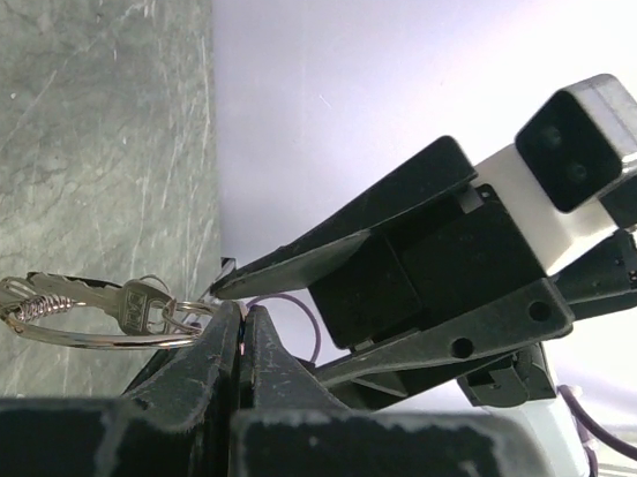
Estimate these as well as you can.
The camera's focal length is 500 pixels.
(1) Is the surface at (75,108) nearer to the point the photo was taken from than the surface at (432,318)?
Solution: no
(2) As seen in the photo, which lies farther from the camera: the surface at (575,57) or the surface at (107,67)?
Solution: the surface at (575,57)
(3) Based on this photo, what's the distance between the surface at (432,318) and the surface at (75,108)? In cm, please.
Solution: 27.5cm
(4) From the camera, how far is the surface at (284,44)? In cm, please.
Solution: 66.4cm
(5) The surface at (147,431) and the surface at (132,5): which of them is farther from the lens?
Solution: the surface at (132,5)
